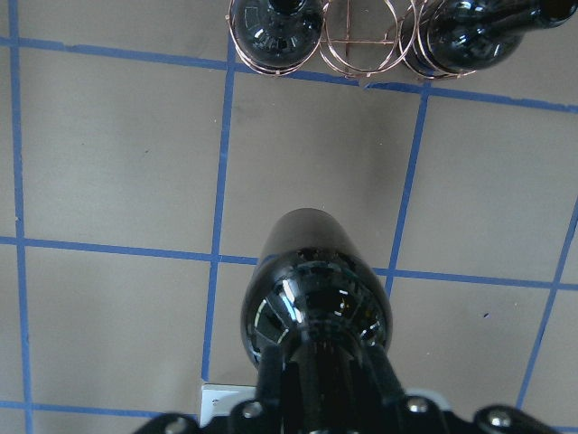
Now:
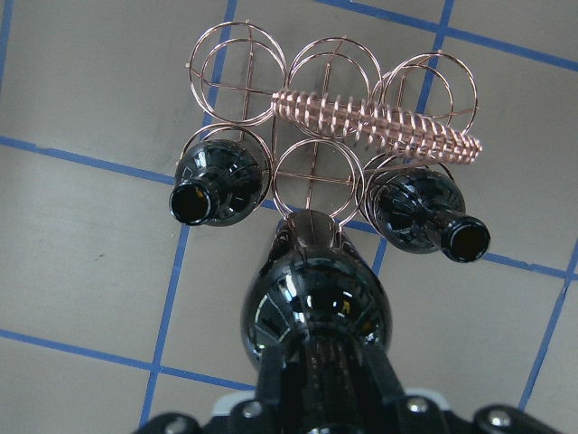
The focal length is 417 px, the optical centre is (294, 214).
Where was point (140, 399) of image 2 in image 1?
[204, 290]
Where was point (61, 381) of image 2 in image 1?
[125, 284]
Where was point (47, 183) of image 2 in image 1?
[81, 83]
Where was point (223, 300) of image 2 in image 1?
[273, 181]
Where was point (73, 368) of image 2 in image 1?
[135, 269]
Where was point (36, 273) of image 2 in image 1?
[84, 178]
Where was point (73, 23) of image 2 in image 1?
out of view
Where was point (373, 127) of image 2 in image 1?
out of view
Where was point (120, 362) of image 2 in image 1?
[180, 257]
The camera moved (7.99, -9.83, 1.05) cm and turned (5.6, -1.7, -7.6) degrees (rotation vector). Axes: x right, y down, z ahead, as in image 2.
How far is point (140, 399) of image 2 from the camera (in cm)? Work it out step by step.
Match in image 1: (204, 290)
Lens distortion: small
Corrected for the turn = (204, 290) rotated by (-5.6, 1.7, 7.6) degrees = (203, 320)
Parallax in y = 320 - 399 = -79 px
Pixels from centre = 320 - 214 = 106 px
Depth = (focal length * move down - pixels from centre * move ahead) / parallax = (417 * (-9.83) - 106 * 1.05) / (-79) = (-4099.11 - 111.3) / (-79) = -4210.41 / (-79) = 53.3 cm
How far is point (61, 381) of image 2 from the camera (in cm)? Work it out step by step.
Match in image 1: (125, 284)
Lens distortion: small
Corrected for the turn = (125, 284) rotated by (-5.6, 1.7, 7.6) degrees = (126, 303)
Parallax in y = 303 - 381 = -78 px
Pixels from centre = 303 - 214 = 89 px
Depth = (focal length * move down - pixels from centre * move ahead) / parallax = (417 * (-9.83) - 89 * 1.05) / (-78) = (-4099.11 - 93.45) / (-78) = -4192.56 / (-78) = 53.8 cm
